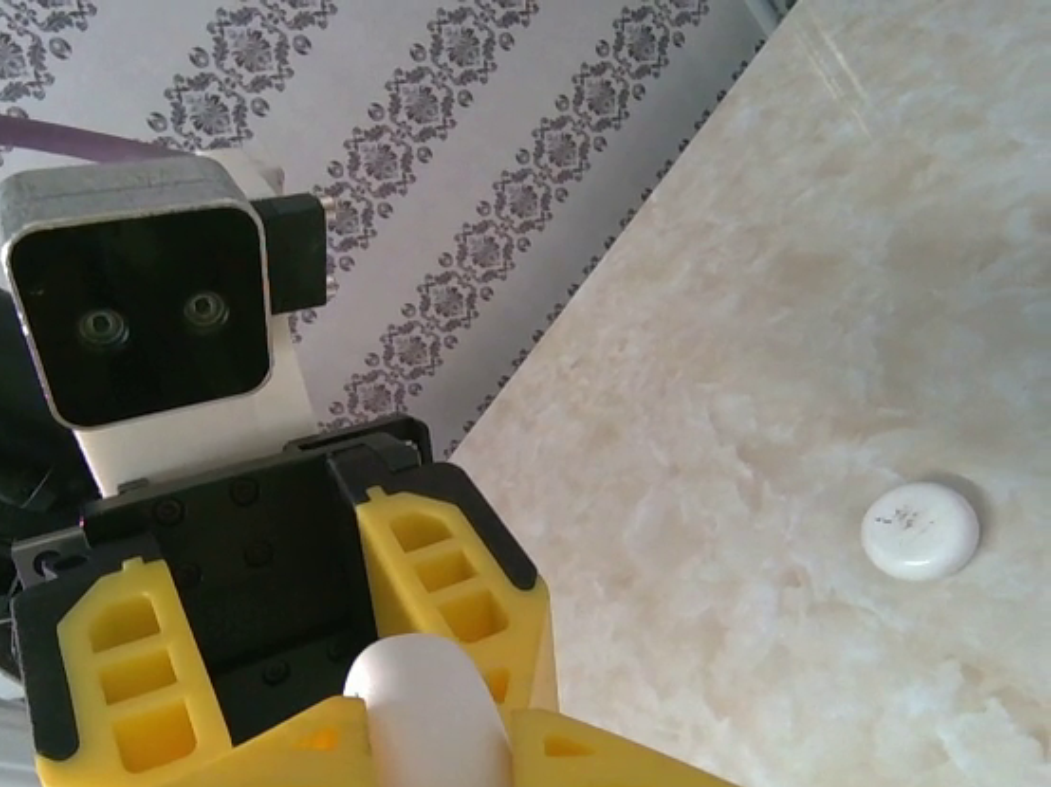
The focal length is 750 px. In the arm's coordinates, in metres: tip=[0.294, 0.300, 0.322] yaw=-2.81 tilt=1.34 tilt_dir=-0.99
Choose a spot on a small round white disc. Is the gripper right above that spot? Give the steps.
Small round white disc: pixel (922, 530)
Where the gripper would land: (449, 745)
Gap right in the picture ≈ 0.029 m
Gap up in the picture ≈ 0.182 m
Picture right, in the arm's axes = (cos(yaw), sin(yaw)) = (cos(-2.81), sin(-2.81)) = (-0.946, -0.326)
Picture up, in the arm's axes = (-sin(yaw), cos(yaw)) = (0.326, -0.946)
Move = gap right · picture right + gap up · picture up = 0.029 · (-0.946, -0.326) + 0.182 · (0.326, -0.946) = (0.032, -0.182) m
Goal = tip + move = (0.294, 0.300) + (0.032, -0.182) = (0.326, 0.118) m
Length of the move = √(0.032² + (-0.182)²) = 0.185 m
Lined up (within 0.02 m)? 0.185 ≥ 0.02, so no
